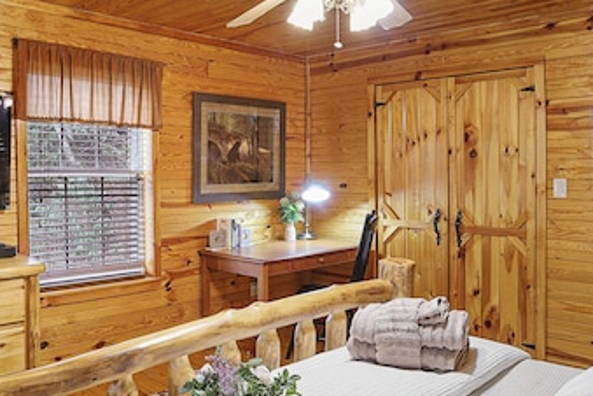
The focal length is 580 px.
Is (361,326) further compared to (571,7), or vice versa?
(571,7)

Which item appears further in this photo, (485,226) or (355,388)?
(485,226)

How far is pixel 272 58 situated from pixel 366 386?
3637 mm

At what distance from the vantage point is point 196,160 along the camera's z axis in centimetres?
440

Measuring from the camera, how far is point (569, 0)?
3.68 metres

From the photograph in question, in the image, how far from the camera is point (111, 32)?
380 cm

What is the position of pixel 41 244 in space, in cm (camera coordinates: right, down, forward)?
(-164, 30, 359)

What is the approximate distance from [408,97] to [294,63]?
3.70 feet

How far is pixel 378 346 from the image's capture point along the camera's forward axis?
6.98 feet

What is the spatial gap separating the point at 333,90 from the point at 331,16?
1.29m

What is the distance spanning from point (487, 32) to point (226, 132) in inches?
82.4

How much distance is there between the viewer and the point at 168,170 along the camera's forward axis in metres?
4.21

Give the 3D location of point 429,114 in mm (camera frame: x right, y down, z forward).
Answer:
(1040, -662, 4626)

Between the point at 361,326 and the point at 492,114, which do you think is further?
the point at 492,114

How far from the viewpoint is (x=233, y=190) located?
470cm

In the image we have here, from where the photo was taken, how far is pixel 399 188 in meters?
4.82

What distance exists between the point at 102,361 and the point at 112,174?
257cm

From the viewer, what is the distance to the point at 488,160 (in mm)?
4347

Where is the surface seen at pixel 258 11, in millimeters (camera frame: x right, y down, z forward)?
(-181, -859, 2618)

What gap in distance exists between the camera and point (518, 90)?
420 centimetres

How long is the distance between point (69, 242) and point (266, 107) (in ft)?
6.75

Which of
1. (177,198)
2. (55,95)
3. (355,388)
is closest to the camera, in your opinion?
(355,388)

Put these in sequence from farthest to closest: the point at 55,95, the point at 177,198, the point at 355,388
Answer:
1. the point at 177,198
2. the point at 55,95
3. the point at 355,388
